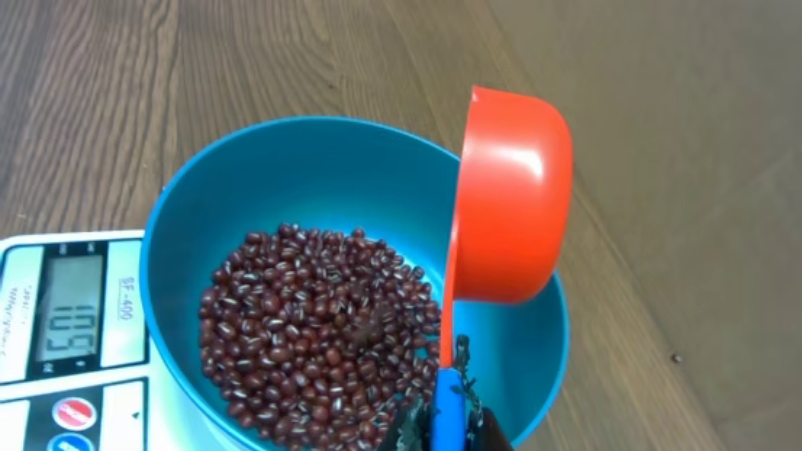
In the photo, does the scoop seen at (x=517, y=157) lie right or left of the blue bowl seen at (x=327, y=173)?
right
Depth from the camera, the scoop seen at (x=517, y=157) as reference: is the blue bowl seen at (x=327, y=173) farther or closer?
farther
